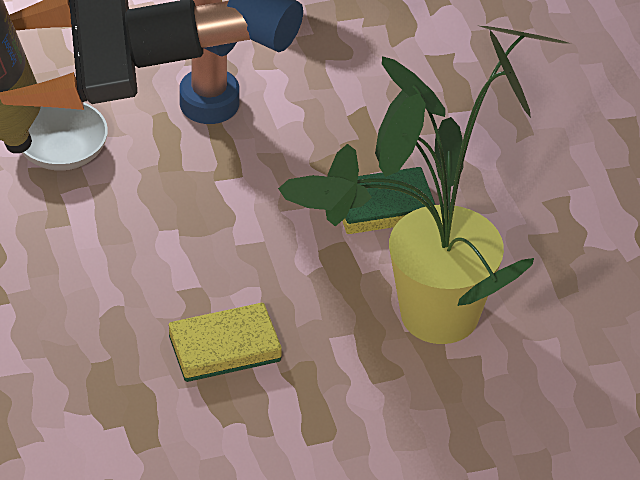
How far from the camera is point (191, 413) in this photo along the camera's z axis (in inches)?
106.78

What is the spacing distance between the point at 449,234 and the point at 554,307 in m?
0.192

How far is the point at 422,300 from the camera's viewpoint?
2.725m

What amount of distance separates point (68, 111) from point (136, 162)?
0.112 meters

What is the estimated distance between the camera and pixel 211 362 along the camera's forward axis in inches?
107.58

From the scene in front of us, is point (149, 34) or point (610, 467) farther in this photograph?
point (610, 467)

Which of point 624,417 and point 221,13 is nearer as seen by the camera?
point 221,13

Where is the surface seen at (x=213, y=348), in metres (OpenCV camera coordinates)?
(-0.121, 0.123, 2.746)

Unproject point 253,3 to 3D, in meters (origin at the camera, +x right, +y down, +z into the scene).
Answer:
(-0.069, -0.246, 2.516)

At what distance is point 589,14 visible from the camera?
3190 mm

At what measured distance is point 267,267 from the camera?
9.404 ft

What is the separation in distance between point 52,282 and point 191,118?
0.314 m

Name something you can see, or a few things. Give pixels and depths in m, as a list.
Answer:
- sponge [224, 342]: 2.753 m

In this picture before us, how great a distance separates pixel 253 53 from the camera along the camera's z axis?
3120 millimetres

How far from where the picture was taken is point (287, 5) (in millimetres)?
2510

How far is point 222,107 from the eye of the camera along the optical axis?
300.8 cm

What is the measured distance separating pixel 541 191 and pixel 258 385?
0.465 metres
